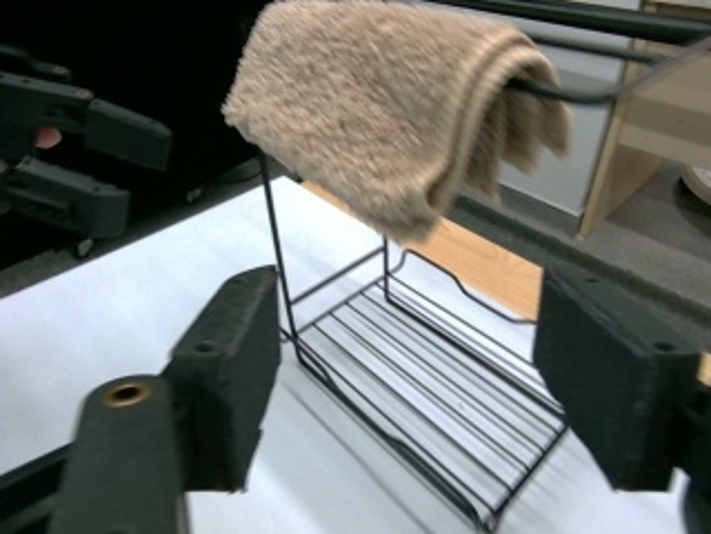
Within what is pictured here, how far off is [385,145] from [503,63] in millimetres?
46

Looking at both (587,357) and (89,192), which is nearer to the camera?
(587,357)

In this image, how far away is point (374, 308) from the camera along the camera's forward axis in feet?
1.479

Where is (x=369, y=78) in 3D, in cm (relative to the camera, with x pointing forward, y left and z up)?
(17.0, -0.5, 6.6)

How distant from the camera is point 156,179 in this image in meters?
1.580

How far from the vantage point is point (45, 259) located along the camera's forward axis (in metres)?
1.523

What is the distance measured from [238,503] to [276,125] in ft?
0.811

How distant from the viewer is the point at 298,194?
2.009 feet

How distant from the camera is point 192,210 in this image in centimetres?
174.7

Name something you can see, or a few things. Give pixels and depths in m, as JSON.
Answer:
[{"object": "rack", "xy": [427, 401], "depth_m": 0.370}]

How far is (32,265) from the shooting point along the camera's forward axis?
150.1 cm

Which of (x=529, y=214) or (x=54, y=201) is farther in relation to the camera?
(x=529, y=214)

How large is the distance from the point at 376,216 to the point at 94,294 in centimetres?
41.0

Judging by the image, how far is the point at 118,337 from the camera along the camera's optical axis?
0.436 metres

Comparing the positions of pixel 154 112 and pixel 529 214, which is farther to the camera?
pixel 529 214

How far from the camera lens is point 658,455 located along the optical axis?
70 mm

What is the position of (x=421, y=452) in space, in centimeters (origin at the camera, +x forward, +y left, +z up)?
(33.7, -4.6, -13.0)

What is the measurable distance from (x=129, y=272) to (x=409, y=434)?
336mm
